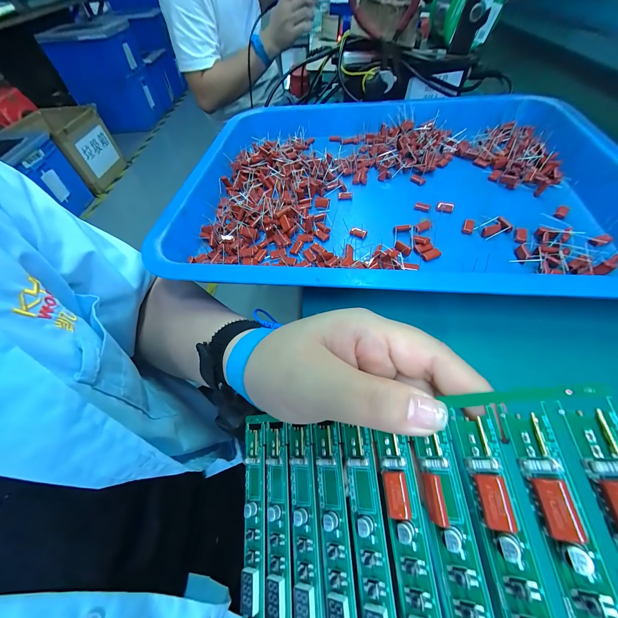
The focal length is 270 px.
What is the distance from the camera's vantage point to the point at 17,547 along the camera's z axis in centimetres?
12.0

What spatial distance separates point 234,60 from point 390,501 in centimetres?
97.1

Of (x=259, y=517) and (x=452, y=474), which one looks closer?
(x=452, y=474)

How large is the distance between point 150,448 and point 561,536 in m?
0.19

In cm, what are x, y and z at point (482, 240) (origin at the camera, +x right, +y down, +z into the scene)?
(16.0, -6.4, 24.6)

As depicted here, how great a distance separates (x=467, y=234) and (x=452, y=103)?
0.755ft

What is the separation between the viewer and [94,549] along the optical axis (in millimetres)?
142

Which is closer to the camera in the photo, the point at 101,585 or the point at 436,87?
the point at 101,585

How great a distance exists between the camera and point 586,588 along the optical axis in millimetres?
78

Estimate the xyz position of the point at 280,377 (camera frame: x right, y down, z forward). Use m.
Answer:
(-0.013, 0.031, 0.122)

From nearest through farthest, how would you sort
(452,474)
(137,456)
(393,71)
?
(452,474)
(137,456)
(393,71)

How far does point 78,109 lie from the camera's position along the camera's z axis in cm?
179.1

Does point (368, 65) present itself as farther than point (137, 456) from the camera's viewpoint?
Yes

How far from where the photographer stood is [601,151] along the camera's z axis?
0.25 metres

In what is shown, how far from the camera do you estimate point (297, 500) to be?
13.5 cm

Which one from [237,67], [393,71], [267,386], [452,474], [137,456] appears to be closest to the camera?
[452,474]

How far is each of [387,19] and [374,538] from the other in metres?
0.52

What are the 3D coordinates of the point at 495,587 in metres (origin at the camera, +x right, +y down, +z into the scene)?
(0.062, 0.092, 0.088)

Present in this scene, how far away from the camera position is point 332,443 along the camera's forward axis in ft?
0.44

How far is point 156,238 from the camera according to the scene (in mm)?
234

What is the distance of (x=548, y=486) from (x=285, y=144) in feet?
1.38

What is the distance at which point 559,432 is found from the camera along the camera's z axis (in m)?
0.09

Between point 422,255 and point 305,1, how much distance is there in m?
0.76
